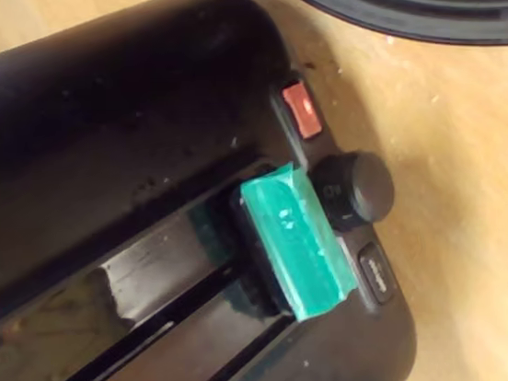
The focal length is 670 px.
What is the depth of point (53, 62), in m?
0.286
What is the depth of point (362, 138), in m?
0.387
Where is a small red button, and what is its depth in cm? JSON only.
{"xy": [297, 97], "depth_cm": 35.2}
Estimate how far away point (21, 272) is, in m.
0.249
